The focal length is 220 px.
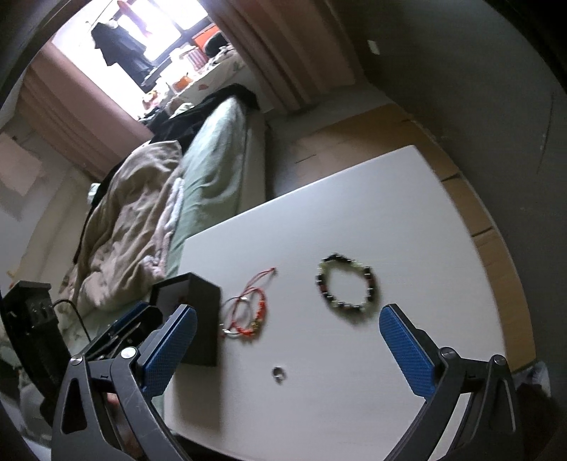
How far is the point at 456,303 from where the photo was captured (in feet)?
0.466

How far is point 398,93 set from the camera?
82.3 centimetres

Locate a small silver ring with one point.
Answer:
[278,373]

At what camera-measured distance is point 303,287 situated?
0.234 metres

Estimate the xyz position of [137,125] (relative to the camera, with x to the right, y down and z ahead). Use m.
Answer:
(-1.220, -0.973, 1.283)

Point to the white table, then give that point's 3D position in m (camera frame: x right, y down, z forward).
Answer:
(390, 213), at (0.113, -0.034, 0.218)

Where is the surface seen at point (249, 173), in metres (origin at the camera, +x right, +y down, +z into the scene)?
(-0.148, -0.279, 0.828)

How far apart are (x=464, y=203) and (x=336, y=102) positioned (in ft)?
3.553

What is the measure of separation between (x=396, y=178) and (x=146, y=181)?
66.4 cm

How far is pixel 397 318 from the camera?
8.7cm

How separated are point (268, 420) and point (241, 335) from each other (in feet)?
0.356

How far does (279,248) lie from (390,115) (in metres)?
1.093

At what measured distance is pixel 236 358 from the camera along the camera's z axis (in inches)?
9.02

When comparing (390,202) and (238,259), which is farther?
(238,259)

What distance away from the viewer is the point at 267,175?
116.0 centimetres

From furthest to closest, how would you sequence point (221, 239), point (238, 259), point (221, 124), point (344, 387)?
point (221, 124) > point (221, 239) > point (238, 259) > point (344, 387)

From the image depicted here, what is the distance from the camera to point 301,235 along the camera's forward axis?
0.270 meters

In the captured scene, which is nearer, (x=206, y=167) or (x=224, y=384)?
(x=224, y=384)

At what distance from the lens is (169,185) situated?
55.7cm
